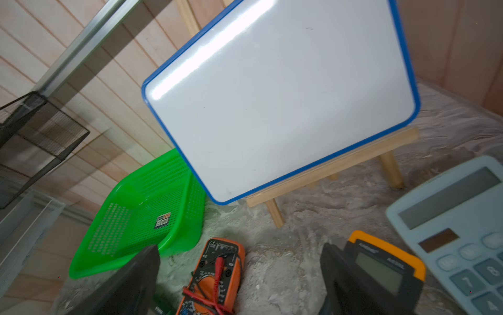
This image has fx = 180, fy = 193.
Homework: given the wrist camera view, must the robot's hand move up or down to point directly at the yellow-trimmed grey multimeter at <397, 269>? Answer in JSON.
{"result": "down"}

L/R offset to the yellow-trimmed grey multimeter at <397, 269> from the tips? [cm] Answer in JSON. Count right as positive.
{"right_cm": 16.6}

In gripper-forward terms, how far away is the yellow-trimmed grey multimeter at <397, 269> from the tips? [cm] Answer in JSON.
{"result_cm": 5.6}

